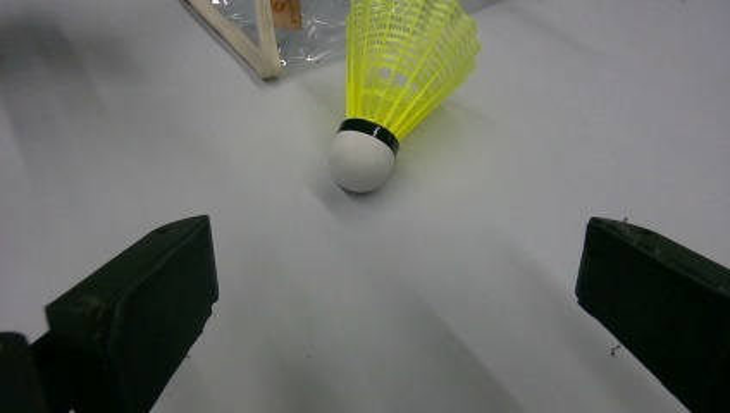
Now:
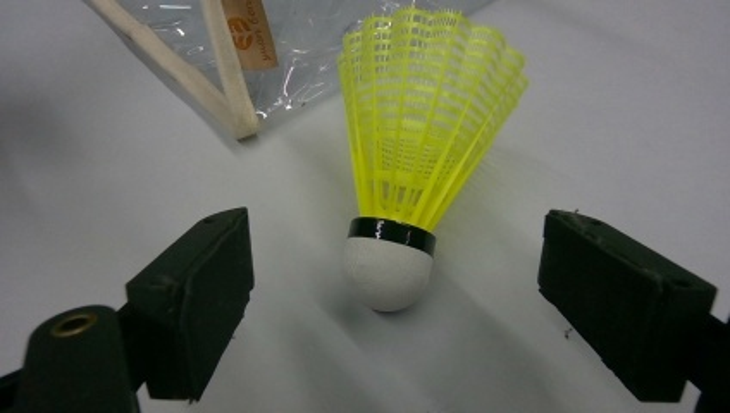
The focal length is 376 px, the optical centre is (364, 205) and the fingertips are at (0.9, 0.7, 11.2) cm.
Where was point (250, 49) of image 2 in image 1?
[282, 12]
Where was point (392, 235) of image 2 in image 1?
[366, 129]
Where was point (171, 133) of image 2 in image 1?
[212, 70]
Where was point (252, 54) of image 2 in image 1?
[283, 16]
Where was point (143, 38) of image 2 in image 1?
[199, 3]
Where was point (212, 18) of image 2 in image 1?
out of view
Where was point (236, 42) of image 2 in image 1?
[273, 5]
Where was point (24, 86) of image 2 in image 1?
[104, 28]
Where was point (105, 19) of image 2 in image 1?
out of view
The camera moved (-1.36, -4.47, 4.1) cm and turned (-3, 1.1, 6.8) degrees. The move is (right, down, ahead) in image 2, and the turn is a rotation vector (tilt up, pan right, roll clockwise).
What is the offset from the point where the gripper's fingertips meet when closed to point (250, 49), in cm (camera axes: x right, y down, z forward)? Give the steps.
In image 1: (282, 12)
Lens distortion: small
Without the rotation = (282, 12) rotated by (3, -1.1, -6.8) degrees = (248, -3)
Disparity in y = -3 - 49 = -52 px
Pixels from centre = -3 - 205 = -208 px
Depth = (focal length · move down - pixels from centre · move ahead) / disparity = (376 · (-4.47) - (-208) · 4.1) / (-52) = (-1680.72 - (-852.8)) / (-52) = -827.92 / (-52) = 15.9 cm
Right of the camera = (x - centre x) · depth / focal length = (250 - 364) · 15.9 / 376 = -4.8 cm
Down from the camera = (y - centre y) · depth / focal length = (49 - 205) · 15.9 / 376 = -6.6 cm
Offset = (right, down, depth) - fingertips = (-4.8, -6.6, 15.9) - (0.9, 0.7, 11.2) = (-5.7, -7.3, 4.7) cm
Between the fingers? no
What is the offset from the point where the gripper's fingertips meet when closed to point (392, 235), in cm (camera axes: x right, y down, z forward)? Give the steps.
In image 1: (366, 129)
Lens distortion: small
Without the rotation = (366, 129) rotated by (3, -1.1, -6.8) degrees = (348, 109)
Disparity in y = 109 - 235 = -126 px
Pixels from centre = 109 - 205 = -96 px
Depth = (focal length · move down - pixels from centre · move ahead) / disparity = (376 · (-4.47) - (-96) · 4.1) / (-126) = (-1680.72 - (-393.6)) / (-126) = -1287.12 / (-126) = 10.2 cm
Right of the camera = (x - centre x) · depth / focal length = (392 - 364) · 10.2 / 376 = 0.8 cm
Down from the camera = (y - centre y) · depth / focal length = (235 - 205) · 10.2 / 376 = 0.8 cm
Offset = (right, down, depth) - fingertips = (0.8, 0.8, 10.2) - (0.9, 0.7, 11.2) = (-0.1, 0.1, -1.0) cm
Between the fingers? yes
